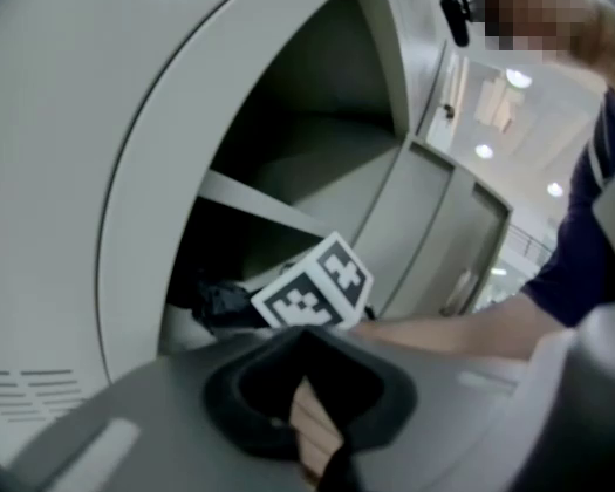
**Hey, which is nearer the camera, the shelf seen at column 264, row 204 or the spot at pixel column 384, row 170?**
the shelf seen at column 264, row 204

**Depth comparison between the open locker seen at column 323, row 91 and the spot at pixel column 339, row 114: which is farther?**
the spot at pixel column 339, row 114

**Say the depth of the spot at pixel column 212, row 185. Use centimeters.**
roughly 11 cm

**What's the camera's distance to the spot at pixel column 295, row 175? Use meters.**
roughly 0.35 m

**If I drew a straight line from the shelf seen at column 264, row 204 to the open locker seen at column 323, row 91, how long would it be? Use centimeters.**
roughly 28 cm

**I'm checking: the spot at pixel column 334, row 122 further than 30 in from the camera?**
nope

